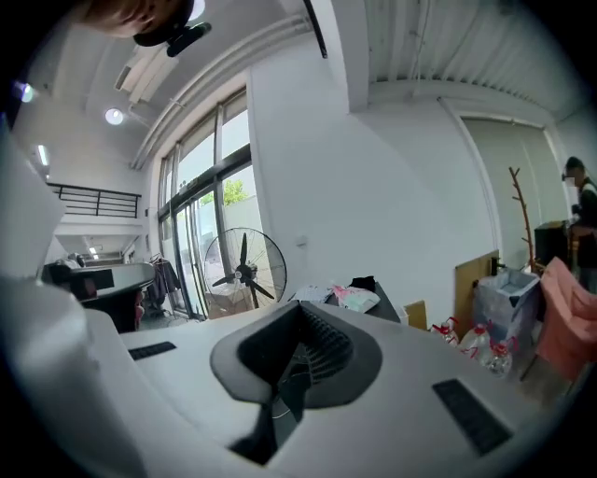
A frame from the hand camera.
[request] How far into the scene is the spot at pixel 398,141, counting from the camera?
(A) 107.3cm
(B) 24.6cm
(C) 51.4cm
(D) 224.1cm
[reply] A
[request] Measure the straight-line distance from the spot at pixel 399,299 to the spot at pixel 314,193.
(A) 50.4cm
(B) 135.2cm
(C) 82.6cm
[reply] B
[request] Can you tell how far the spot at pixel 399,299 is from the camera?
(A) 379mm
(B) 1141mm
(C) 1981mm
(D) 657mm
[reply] B
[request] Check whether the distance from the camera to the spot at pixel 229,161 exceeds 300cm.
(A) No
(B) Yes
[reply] A
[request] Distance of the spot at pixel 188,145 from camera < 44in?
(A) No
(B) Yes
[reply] A
